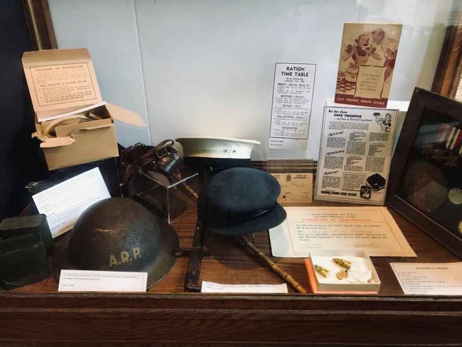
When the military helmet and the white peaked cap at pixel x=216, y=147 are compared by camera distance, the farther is the white peaked cap.
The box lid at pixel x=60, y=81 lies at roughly 1.46m from the camera.
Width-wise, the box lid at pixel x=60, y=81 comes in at 0.18m.
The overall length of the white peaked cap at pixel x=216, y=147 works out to 0.24m.
